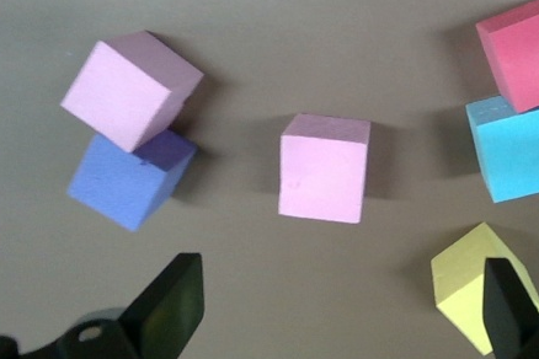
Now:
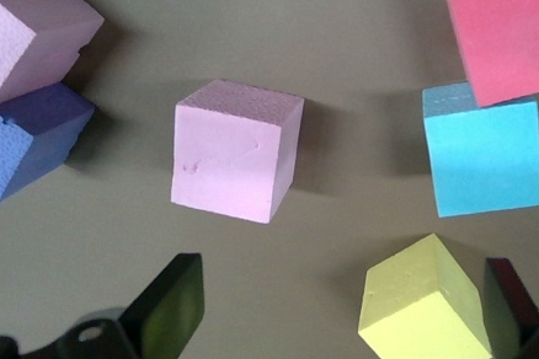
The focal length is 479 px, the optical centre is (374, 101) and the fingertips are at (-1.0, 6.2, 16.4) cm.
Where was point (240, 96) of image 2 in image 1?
[323, 124]
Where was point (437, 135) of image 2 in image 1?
[486, 139]
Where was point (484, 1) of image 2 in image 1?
[514, 33]
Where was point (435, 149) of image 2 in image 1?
[484, 150]
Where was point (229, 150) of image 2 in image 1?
[325, 167]
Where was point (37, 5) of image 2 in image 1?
[160, 68]
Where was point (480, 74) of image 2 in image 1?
[516, 88]
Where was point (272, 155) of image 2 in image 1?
[359, 168]
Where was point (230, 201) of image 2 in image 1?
[327, 208]
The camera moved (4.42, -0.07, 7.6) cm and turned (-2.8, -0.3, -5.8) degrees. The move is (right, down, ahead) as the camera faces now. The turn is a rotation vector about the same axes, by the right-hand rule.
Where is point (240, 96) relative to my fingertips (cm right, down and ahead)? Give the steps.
Match in image 1: (323, 124)
Lens distortion: small
With the camera's turn undone = (323, 124) rotated by (2.8, 0.3, 5.8) degrees = (325, 95)
Shift in x = 325 - 240 = 85 px
Pixels from centre = 325 - 374 = -49 px
Depth = (focal length * move right - pixels from centre * move ahead) / shift = (479 * 4.42 - (-49) * 7.6) / 85 = (2117.18 - (-372.4)) / 85 = 2489.58 / 85 = 29.3 cm
Right of the camera = (x - centre x) * depth / focal length = (240 - 374) * 29.3 / 479 = -8.2 cm
Down from the camera = (y - centre y) * depth / focal length = (96 - 101) * 29.3 / 479 = -0.3 cm
From the fingertips = (right, down, depth) - fingertips = (-8.2, -0.3, 29.3) - (-1.0, 6.2, 16.4) = (-7.2, -6.5, 12.9) cm
Between the fingers? no
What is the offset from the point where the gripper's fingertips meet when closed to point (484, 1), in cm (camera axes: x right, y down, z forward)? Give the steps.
Match in image 1: (514, 33)
Lens distortion: small
With the camera's turn undone = (514, 33) rotated by (2.8, 0.3, 5.8) degrees = (525, 24)
Shift in x = 525 - 484 = 41 px
Pixels from centre = 525 - 374 = 151 px
Depth = (focal length * move right - pixels from centre * move ahead) / shift = (479 * 4.42 - 151 * 7.6) / 41 = (2117.18 - 1147.6) / 41 = 969.58 / 41 = 23.6 cm
Right of the camera = (x - centre x) * depth / focal length = (484 - 374) * 23.6 / 479 = 5.4 cm
Down from the camera = (y - centre y) * depth / focal length = (1 - 101) * 23.6 / 479 = -4.9 cm
From the fingertips = (right, down, depth) - fingertips = (5.4, -4.9, 23.6) - (-1.0, 6.2, 16.4) = (6.4, -11.1, 7.2) cm
Between the fingers? no
